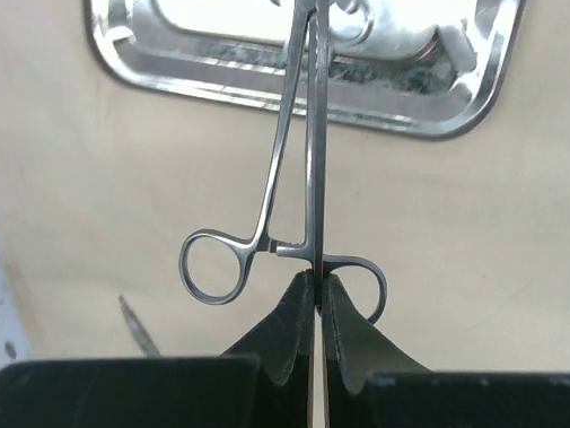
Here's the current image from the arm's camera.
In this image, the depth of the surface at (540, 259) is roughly 25.4 centimeters.
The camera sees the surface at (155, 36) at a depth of 28.2 centimeters.
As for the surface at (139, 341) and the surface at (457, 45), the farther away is the surface at (139, 341).
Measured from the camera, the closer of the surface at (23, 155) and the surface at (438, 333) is the surface at (438, 333).
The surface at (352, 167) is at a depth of 27.2 centimeters.
